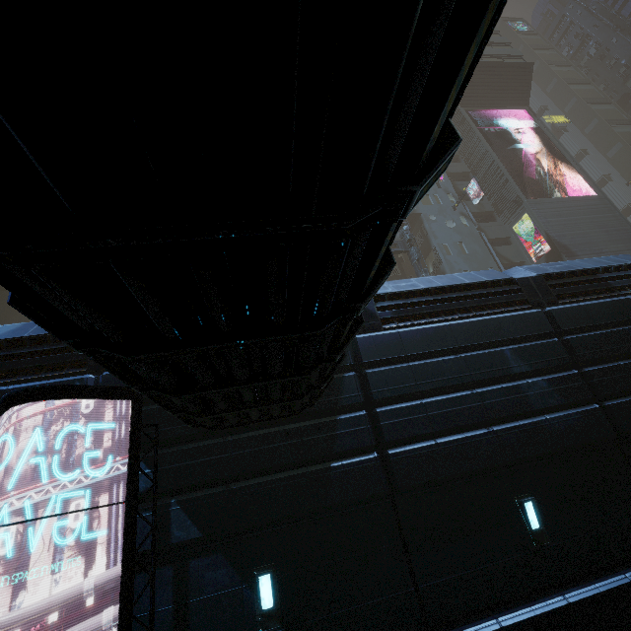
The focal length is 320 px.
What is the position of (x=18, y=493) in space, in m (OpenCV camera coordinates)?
(-5.57, 3.33, 5.91)

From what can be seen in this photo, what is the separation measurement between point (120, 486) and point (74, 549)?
45.2 inches

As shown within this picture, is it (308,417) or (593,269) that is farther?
(593,269)

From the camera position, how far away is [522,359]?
841 centimetres

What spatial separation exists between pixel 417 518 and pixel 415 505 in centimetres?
23

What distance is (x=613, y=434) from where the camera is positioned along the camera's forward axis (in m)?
7.70

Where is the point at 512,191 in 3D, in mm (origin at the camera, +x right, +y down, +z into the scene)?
(18791, -11821, 30141)

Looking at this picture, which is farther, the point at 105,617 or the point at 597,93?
the point at 597,93

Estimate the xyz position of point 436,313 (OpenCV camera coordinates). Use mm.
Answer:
(3691, -75, 9641)

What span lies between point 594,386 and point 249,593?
945 centimetres

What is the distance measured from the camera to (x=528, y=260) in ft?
96.4

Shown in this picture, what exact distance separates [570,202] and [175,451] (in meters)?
37.9

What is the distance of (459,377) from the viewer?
798cm

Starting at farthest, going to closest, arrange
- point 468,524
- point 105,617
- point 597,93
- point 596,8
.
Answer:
point 596,8
point 597,93
point 468,524
point 105,617

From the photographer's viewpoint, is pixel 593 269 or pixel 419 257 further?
pixel 419 257

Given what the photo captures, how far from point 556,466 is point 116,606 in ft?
30.9

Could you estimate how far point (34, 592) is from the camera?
5.46 m

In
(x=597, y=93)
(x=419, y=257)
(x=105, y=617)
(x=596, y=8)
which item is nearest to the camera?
(x=105, y=617)

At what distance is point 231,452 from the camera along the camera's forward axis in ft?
21.7

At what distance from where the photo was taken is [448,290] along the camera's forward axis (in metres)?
9.86

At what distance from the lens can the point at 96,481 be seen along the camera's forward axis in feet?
20.1

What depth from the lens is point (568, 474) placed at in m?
7.34

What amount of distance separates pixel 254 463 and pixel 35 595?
4130 mm
